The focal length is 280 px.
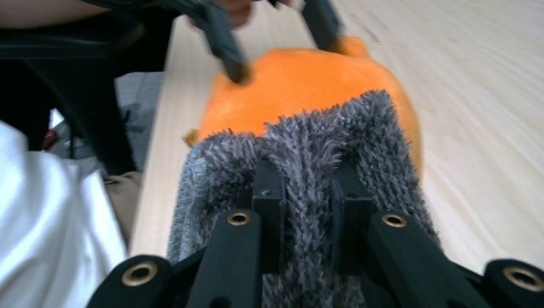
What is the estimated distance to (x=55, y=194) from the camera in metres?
0.274

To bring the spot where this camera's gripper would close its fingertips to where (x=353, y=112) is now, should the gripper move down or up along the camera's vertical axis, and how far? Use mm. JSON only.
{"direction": "up", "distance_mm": 20}

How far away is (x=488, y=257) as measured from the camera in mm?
161

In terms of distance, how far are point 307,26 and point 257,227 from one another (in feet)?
0.505

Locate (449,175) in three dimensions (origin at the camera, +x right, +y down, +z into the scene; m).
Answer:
(0.129, 0.015, 0.202)

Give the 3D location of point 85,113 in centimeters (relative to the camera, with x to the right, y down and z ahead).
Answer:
(-28.0, -6.1, 41.6)

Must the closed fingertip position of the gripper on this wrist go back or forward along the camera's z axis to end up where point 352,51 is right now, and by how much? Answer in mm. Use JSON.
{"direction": "forward", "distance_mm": 48}

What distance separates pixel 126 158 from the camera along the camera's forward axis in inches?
19.49

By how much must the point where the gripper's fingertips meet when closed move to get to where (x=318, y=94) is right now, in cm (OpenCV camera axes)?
(1.1, -3.2, 0.6)

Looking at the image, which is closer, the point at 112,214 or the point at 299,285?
the point at 299,285

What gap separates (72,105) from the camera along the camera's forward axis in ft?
1.331

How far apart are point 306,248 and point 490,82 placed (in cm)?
29.5

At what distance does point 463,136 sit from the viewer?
0.225 meters

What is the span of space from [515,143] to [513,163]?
23 mm

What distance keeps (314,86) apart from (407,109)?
4.2cm

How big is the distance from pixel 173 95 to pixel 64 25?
0.150 meters

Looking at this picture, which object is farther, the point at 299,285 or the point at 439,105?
the point at 439,105

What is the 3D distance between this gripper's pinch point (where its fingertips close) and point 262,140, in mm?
28

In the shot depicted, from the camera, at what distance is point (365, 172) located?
8.5 centimetres

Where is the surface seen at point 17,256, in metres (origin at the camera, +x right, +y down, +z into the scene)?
(-0.197, 0.079, 0.215)

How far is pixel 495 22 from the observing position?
1.127 feet

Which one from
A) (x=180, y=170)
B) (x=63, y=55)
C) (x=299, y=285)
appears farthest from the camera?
(x=63, y=55)

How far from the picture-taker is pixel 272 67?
14.0 cm

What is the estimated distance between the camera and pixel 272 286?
0.075m

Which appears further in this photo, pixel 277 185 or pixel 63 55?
pixel 63 55

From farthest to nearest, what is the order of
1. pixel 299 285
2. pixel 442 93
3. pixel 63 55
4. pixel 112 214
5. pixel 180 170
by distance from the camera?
pixel 63 55 → pixel 112 214 → pixel 442 93 → pixel 180 170 → pixel 299 285
